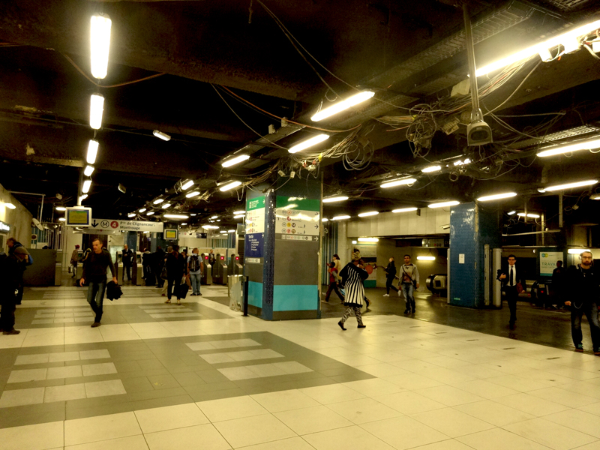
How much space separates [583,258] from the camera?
6.48 metres

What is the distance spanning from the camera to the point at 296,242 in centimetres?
940

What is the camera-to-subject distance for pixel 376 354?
6121mm

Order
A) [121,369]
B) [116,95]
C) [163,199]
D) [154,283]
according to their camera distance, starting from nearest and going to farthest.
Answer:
[121,369] → [116,95] → [163,199] → [154,283]

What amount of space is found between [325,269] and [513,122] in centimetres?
1447

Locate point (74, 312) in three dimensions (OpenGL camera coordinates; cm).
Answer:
(-520, -202, -930)

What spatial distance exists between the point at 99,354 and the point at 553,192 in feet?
38.9

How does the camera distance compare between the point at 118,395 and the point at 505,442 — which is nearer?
the point at 505,442

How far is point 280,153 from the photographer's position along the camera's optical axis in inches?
325

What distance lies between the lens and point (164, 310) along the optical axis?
10.1m

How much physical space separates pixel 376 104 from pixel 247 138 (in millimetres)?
3153

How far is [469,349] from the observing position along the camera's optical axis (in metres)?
6.63

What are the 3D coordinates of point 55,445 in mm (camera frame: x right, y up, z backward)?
(-1814, -1631, -2986)

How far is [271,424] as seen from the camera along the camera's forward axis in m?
3.47

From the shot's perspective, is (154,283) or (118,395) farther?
(154,283)

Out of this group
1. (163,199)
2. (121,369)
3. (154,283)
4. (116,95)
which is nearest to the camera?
(121,369)

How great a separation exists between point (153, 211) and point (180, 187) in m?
7.86

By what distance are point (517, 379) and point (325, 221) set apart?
15.6 meters

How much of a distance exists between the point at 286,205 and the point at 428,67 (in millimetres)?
5273

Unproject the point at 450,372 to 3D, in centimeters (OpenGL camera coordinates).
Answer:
(197, -193, -527)

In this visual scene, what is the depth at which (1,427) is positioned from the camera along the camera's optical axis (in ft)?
10.7

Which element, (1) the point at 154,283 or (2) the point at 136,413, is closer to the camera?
(2) the point at 136,413

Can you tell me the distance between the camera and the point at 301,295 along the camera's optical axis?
938 cm
